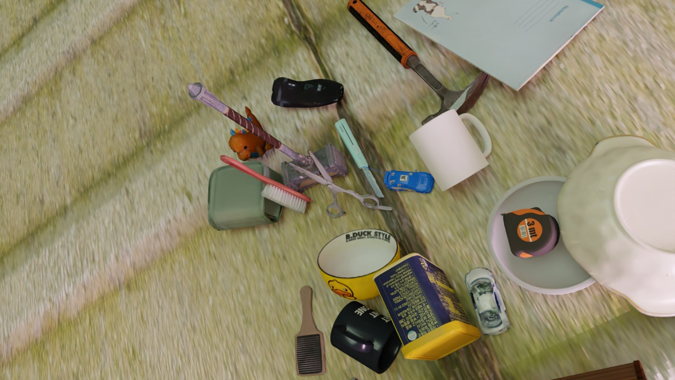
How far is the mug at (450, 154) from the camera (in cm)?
68.5
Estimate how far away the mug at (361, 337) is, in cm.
65.8
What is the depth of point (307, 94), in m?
0.82
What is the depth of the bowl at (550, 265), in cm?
61.5
